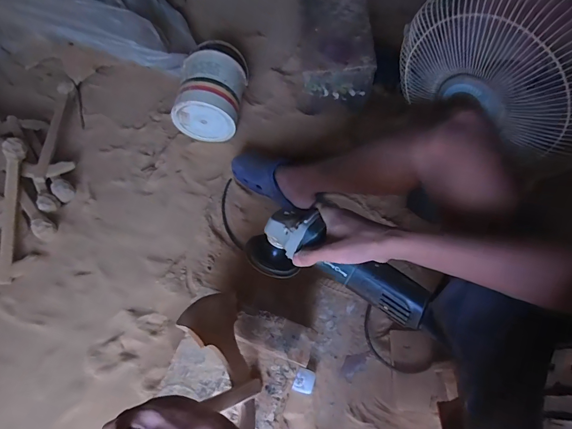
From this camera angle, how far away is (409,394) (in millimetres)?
687

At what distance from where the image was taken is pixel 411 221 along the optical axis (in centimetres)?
88.7

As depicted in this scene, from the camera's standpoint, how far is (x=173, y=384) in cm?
59.1

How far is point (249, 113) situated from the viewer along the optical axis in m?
1.079

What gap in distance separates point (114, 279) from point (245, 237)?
336 mm

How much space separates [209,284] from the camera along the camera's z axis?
2.711 feet

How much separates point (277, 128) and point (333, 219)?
2.127ft

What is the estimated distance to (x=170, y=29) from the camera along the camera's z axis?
3.774 feet

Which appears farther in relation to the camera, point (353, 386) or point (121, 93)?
point (121, 93)

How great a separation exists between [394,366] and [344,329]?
12.4 cm

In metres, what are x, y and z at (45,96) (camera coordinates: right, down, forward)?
(-0.787, -0.386, 1.138)

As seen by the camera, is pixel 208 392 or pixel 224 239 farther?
pixel 224 239

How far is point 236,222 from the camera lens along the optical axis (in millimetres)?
909

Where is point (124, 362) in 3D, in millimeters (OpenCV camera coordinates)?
(-355, 325, 766)

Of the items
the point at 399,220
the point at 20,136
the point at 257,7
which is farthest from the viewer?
the point at 257,7

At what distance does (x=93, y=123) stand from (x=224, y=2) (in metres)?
0.627

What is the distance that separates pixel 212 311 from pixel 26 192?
0.699 metres

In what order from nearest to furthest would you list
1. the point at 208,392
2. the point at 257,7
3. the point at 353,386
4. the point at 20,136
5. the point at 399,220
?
the point at 208,392 → the point at 353,386 → the point at 399,220 → the point at 20,136 → the point at 257,7

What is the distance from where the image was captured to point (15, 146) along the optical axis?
90.2 centimetres

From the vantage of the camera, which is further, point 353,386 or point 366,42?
point 366,42

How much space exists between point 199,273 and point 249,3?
0.948 meters

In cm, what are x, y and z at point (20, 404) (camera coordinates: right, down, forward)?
(-55.7, 40.0, 73.1)

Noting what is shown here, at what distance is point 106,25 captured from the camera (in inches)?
40.22
